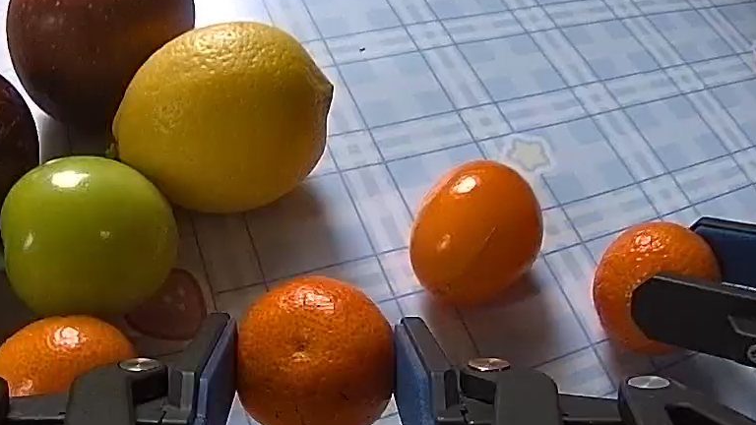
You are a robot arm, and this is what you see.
Would cropping away the left half of this picture keep the red apple in view?
[a] yes
[b] no
Answer:
b
If you number the objects in this photo along a horizontal line so that the red apple gets a larger number than the smooth orange fruit seen at (476, 230), do you start counting from the right or left?
[a] left
[b] right
Answer:
b
If the mandarin seen at (317, 358) is struck on the side facing away from the smooth orange fruit seen at (476, 230), which way does it get knocked from the camera's view, right or left?
[a] left
[b] right
Answer:
b
A graduated filter darkens the photo progressively toward its bottom edge. Which of the mandarin seen at (317, 358) or the red apple gets darkened more?
[a] the red apple
[b] the mandarin
Answer:
b
